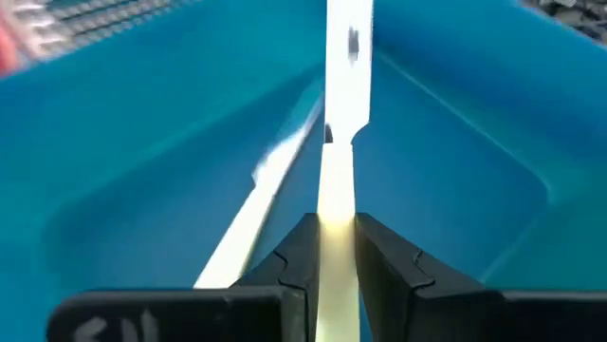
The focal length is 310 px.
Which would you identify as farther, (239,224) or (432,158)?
(432,158)

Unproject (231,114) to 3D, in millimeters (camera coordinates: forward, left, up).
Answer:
(189, 45, 35)

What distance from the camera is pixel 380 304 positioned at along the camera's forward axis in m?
0.076

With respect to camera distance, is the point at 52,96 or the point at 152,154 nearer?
the point at 52,96

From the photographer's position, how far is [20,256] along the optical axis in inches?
5.45

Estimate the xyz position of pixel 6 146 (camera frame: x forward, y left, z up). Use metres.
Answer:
(0.137, 0.134, 0.011)

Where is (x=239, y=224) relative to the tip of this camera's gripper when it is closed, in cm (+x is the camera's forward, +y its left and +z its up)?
(4.6, 4.4, -0.8)

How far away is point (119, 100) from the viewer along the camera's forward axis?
0.154 meters

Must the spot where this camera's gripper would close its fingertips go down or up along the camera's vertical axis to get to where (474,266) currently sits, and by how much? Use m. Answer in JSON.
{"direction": "down", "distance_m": 0.026}

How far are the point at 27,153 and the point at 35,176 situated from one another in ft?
0.046

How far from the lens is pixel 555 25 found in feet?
0.429

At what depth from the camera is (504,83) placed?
6.27 inches

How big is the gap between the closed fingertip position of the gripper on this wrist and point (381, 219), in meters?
0.057

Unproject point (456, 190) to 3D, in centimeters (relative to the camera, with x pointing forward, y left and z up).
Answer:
(16.6, -8.2, -1.0)

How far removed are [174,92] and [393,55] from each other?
145 millimetres

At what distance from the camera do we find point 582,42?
0.414 feet

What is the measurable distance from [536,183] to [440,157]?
0.169ft

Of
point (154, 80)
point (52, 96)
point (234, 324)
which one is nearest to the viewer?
point (234, 324)

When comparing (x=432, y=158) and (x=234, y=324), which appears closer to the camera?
(x=234, y=324)

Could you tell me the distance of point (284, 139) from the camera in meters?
0.180

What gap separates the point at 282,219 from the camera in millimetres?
157

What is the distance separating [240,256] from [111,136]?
0.315ft

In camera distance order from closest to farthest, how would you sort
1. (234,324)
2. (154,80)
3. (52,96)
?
(234,324), (52,96), (154,80)

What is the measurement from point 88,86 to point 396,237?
15.0cm

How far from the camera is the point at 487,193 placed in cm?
16.5

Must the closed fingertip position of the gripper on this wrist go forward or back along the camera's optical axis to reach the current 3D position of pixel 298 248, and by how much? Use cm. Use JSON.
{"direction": "back", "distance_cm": 3.3}
